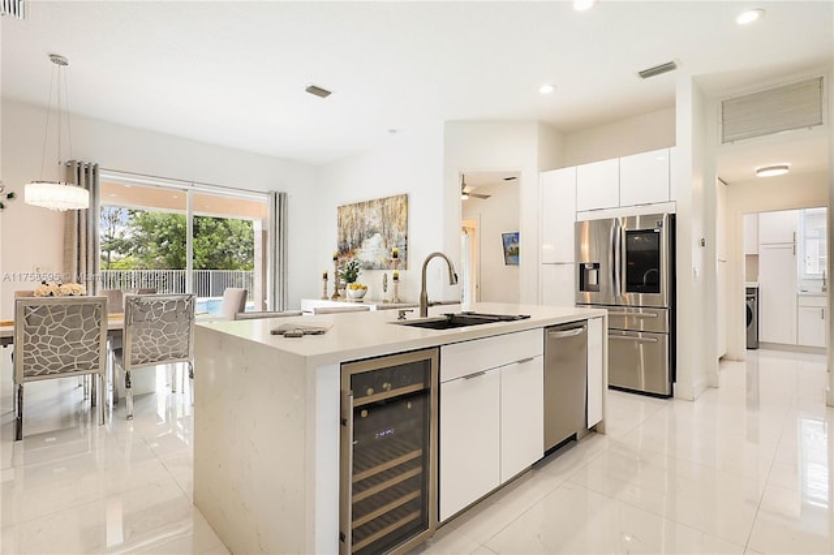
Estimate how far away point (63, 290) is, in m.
3.12
